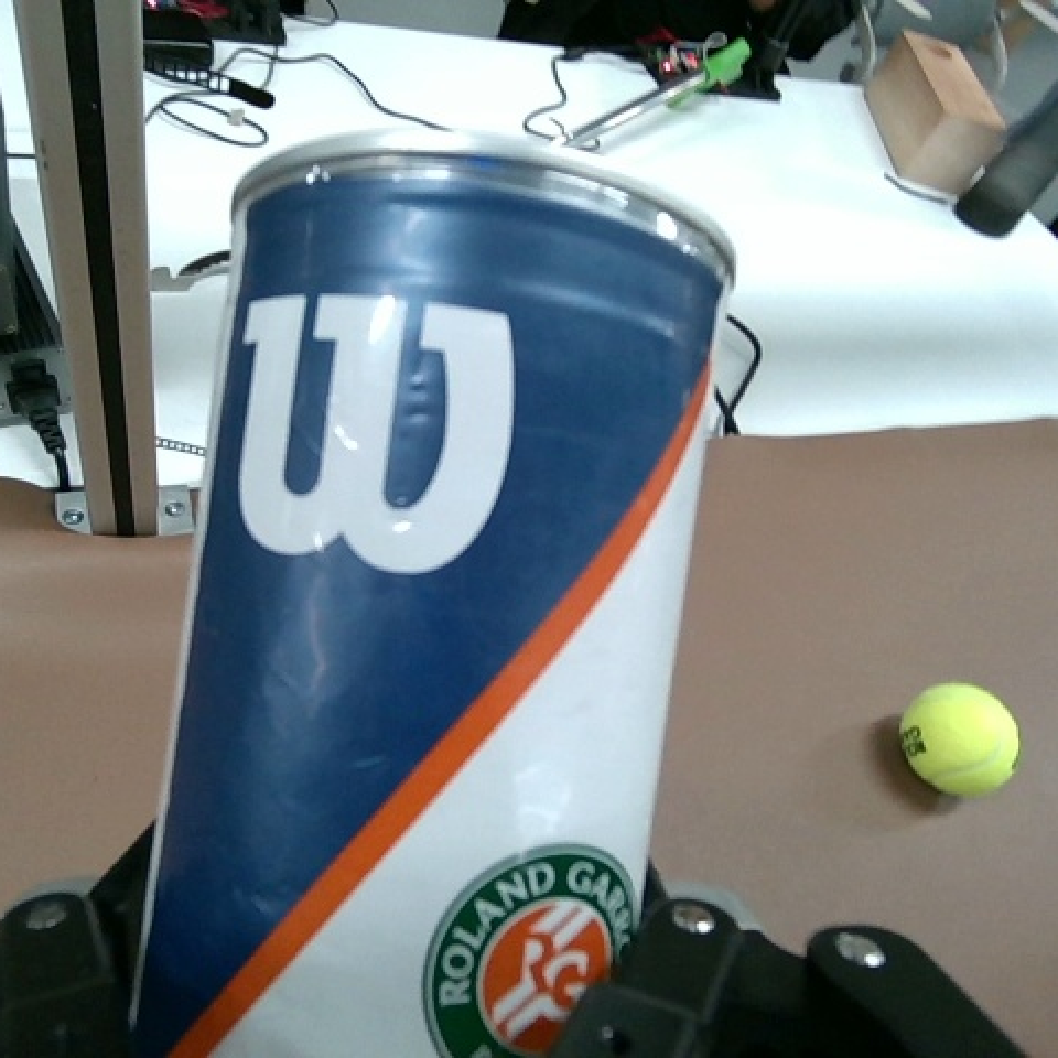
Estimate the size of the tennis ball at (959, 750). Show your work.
Real span: about 7.0 cm
Edge pixels: (959, 684), (959, 794)
Span in the image = 794 - 684 = 110 px
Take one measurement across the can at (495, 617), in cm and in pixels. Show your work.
Real span: about 6.1 cm
Edge pixels: (194, 580), (675, 640)
Span in the image = sqrt((675 - 194)^2 + (640 - 580)^2) = 485 px
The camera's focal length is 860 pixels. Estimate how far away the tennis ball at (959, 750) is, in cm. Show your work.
Distance = focal length * real span / span in the image = 860 * 7.0 / 110 = 54.7 cm
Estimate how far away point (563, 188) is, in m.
0.09
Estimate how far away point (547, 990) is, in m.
0.10
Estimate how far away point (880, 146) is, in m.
1.18
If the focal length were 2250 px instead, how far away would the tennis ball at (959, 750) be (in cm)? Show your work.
Distance = focal length * real span / span in the image = 2250 * 7.0 / 110 = 143.2 cm
